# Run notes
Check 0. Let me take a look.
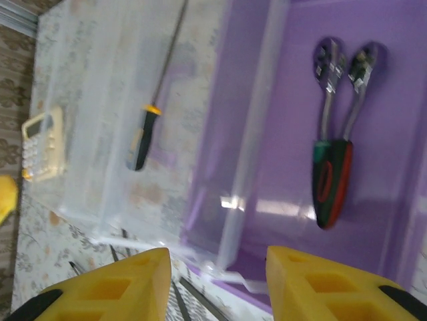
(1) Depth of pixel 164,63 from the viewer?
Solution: roughly 13.8 in
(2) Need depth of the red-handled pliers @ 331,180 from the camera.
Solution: roughly 7.6 in
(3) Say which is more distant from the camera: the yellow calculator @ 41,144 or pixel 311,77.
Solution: the yellow calculator @ 41,144
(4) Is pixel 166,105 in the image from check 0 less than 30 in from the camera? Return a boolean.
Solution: true
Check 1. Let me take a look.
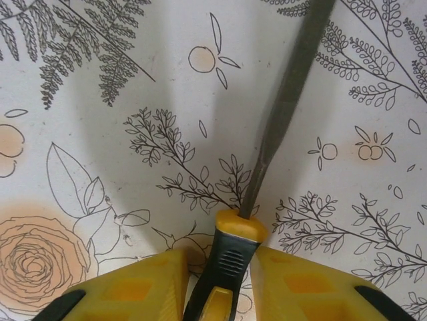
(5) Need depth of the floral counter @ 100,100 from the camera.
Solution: roughly 3.2 in
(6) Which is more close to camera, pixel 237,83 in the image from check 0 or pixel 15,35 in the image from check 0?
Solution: pixel 237,83 in the image from check 0
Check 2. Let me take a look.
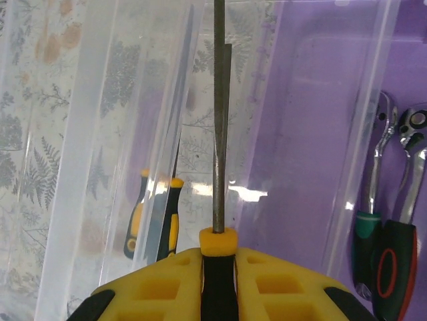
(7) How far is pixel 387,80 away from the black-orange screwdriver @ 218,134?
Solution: roughly 7.0 in
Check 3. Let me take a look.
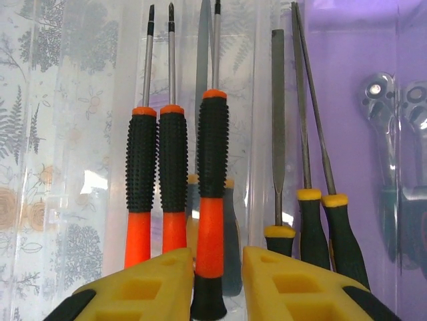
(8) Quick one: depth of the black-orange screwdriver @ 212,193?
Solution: roughly 4.1 in
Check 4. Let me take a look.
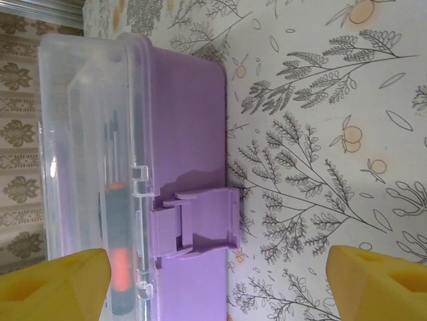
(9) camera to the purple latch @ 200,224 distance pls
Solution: roughly 7.1 in
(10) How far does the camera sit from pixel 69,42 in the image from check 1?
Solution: roughly 3.1 in
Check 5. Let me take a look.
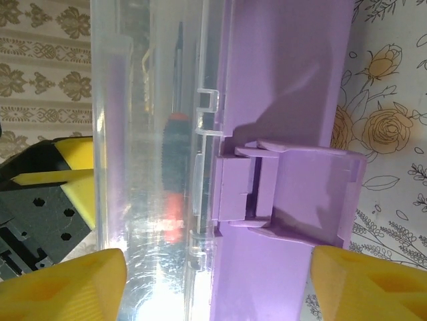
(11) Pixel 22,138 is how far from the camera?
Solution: roughly 22.7 in
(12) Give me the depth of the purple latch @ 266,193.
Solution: roughly 4.9 in
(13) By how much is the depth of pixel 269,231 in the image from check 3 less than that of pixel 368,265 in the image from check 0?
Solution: 2.5 in
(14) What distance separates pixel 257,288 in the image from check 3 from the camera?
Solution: roughly 2.6 in
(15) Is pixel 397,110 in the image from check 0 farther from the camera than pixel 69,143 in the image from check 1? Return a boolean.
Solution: true
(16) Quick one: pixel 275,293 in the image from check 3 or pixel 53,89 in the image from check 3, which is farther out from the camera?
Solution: pixel 53,89 in the image from check 3
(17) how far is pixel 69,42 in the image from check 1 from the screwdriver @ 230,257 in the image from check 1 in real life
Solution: roughly 3.3 in
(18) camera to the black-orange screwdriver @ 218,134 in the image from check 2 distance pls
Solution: roughly 3.4 in
